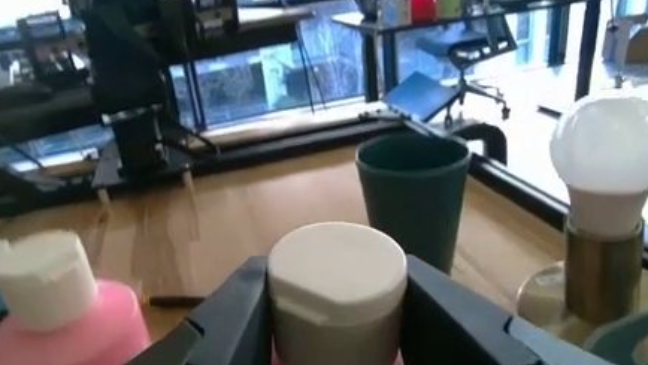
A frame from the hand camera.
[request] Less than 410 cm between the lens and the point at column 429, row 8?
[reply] yes
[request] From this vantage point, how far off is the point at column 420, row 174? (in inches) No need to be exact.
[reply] 12 in
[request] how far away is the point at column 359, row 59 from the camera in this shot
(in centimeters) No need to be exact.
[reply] 370 cm
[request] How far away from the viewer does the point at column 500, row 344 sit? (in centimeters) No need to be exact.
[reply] 7 cm
